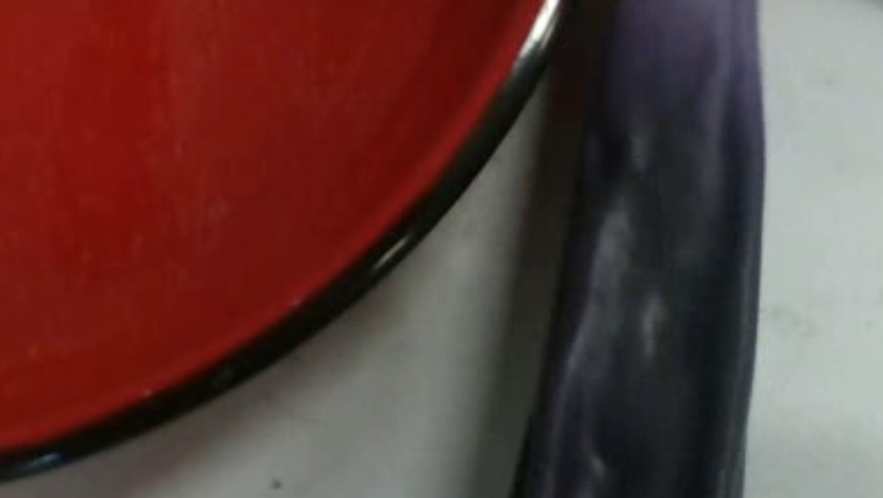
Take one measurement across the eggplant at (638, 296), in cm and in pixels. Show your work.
True size: about 3.1 cm
Endpoints: (557, 286), (758, 311)
Size in pixels = sqrt((758 - 557)^2 + (311 - 286)^2) = 203 px
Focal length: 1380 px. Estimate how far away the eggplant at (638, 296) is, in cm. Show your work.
Depth = focal length * true size / size in pixels = 1380 * 3.1 / 203 = 21.1 cm
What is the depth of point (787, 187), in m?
0.238
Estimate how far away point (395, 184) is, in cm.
22.6
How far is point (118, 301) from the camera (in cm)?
23.8
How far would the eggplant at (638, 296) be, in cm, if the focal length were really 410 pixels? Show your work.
Depth = focal length * true size / size in pixels = 410 * 3.1 / 203 = 6.3 cm
